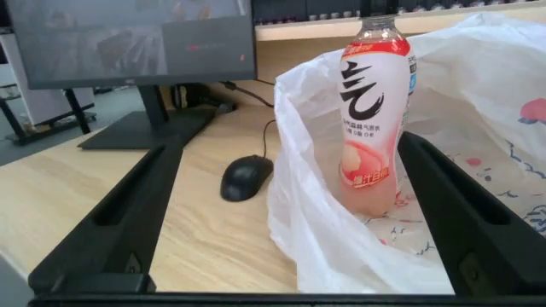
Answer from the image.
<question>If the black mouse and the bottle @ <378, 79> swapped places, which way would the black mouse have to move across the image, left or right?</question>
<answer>right</answer>
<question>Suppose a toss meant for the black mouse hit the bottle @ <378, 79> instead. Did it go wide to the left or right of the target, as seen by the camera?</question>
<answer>right</answer>
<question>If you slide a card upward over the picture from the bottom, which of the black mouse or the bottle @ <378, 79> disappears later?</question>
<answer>the bottle</answer>
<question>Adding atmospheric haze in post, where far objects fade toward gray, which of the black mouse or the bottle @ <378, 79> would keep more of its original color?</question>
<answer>the bottle</answer>
